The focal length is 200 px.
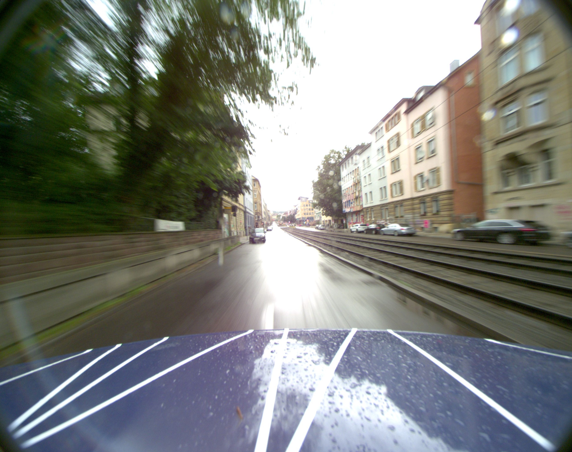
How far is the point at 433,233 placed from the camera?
19798 mm

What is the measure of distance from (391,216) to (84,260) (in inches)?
1281

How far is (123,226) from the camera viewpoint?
7.68 meters

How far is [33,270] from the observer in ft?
14.6

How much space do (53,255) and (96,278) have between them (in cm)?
228

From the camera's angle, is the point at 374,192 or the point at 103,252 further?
the point at 374,192

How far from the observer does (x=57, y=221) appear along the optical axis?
5505 mm

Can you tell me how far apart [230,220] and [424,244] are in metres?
19.3

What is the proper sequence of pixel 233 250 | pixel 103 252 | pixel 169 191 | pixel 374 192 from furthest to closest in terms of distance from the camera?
pixel 374 192 > pixel 233 250 > pixel 169 191 > pixel 103 252

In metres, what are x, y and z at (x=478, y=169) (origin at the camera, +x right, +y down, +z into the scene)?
(19.27, -5.90, 20.21)

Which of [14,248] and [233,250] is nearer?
[14,248]

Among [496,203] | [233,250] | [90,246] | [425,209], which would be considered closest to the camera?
[90,246]

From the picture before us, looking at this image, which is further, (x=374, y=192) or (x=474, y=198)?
(x=374, y=192)

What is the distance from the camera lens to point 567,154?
11804 millimetres

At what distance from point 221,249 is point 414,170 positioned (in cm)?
2476

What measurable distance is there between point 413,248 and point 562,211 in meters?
11.0

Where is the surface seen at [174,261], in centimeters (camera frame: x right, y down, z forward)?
(-374, 110, 669)

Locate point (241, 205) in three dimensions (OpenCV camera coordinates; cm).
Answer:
(-731, -362, 3249)

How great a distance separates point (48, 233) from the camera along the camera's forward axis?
552cm

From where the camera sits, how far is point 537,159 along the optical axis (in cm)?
1307

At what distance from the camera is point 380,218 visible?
1309 inches

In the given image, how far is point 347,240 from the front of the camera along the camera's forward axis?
1503 centimetres

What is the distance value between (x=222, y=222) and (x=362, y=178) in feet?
97.9
